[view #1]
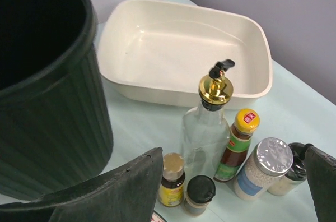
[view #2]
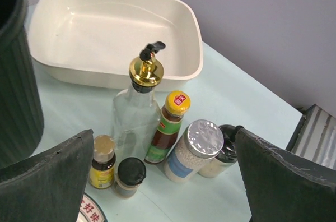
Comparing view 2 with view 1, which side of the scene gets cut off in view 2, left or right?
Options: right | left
left
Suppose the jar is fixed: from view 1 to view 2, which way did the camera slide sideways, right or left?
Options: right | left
right
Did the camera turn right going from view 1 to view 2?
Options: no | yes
yes
